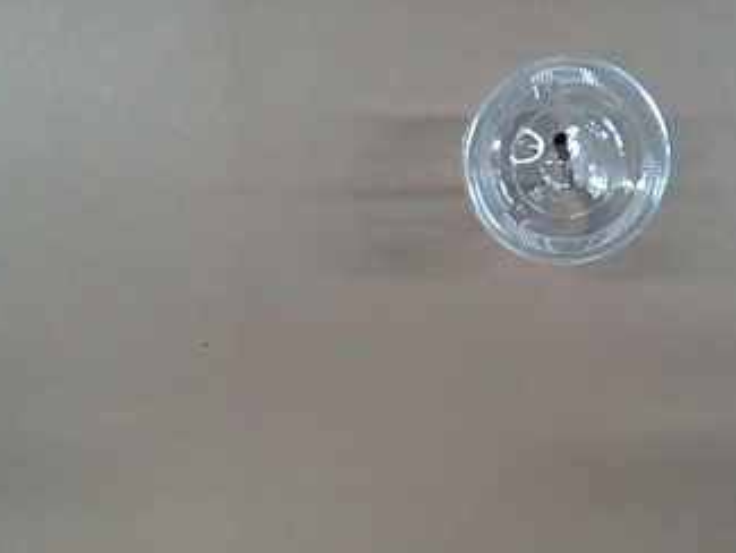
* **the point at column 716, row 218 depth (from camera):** 22 in
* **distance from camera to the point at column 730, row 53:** 21 in
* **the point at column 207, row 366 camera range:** 23 in
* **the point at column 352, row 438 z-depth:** 23 in
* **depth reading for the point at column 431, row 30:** 22 in
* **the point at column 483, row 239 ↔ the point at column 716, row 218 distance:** 6 in
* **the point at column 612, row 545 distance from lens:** 23 in
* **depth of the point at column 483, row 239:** 22 in
